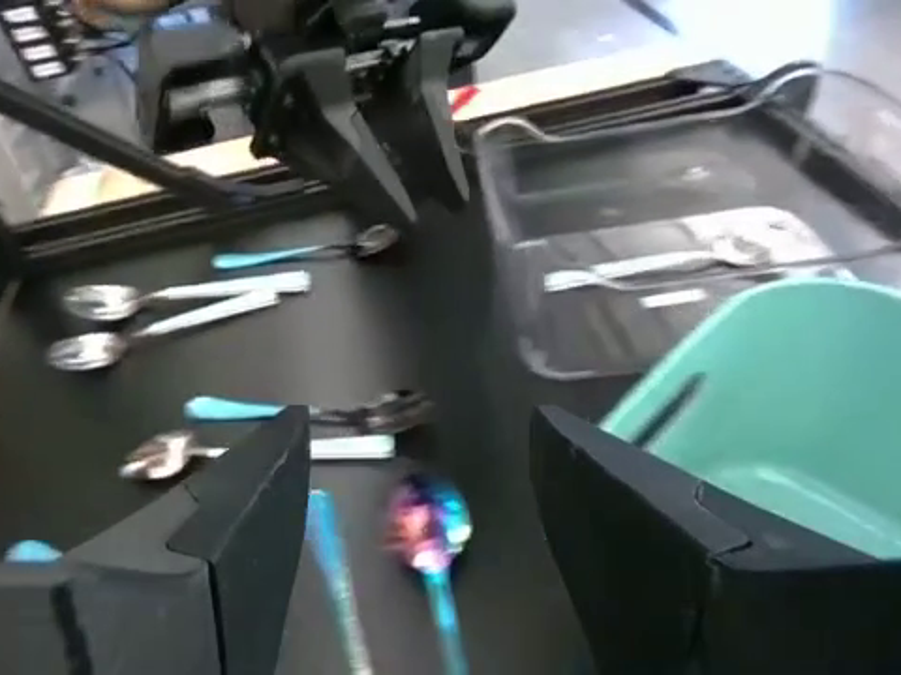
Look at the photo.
To line up with the silver spoon at column 85, row 353, the gripper must shift left.
Along the gripper's pointing direction, the silver spoon at column 85, row 353 lies ahead of the fingertips by 34.7 cm.
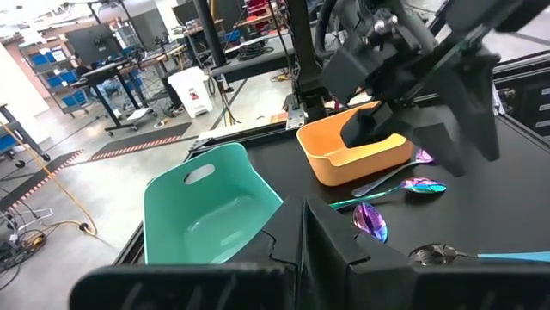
To line up with the iridescent purple spoon at column 357, row 193, the gripper must shift right.
Along the gripper's pointing direction, the orange bin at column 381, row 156 lies ahead of the fingertips by 35.9 cm.
